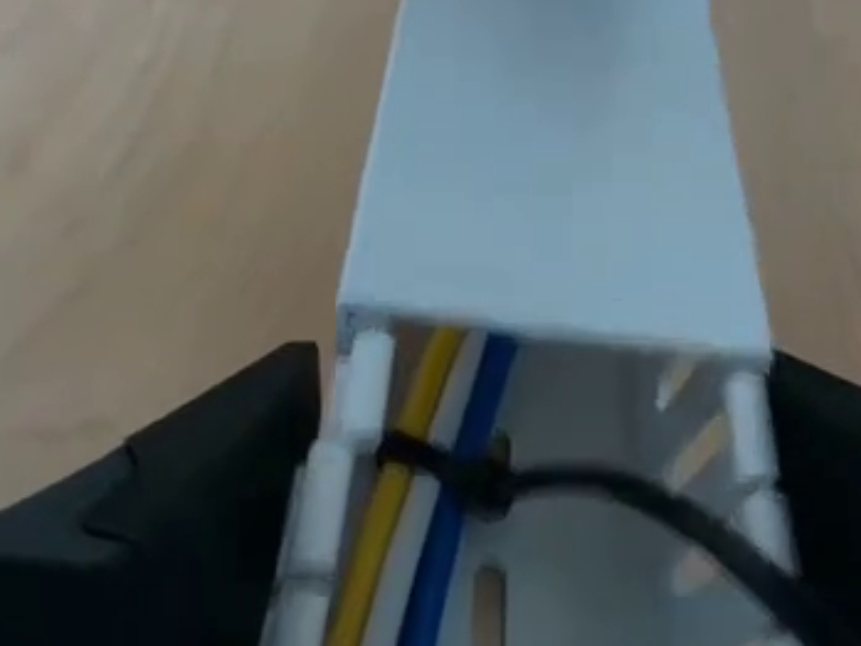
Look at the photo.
| offset from gripper axis to the channel seen at [566, 136] | Right: 0.2 inches / up: 1.2 inches. |
| forward distance from the gripper tips along the tool axis to the channel seen at [566, 136] | 0.5 inches. |
